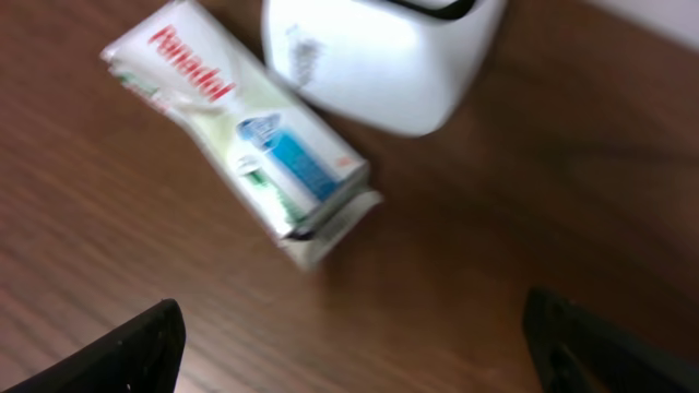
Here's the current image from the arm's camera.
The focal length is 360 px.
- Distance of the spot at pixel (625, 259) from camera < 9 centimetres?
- No
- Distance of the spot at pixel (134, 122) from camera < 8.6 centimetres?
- No
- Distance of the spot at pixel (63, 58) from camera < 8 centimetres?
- No
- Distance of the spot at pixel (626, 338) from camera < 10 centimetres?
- Yes
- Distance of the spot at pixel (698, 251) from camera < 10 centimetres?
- No
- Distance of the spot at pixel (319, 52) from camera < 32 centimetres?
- Yes
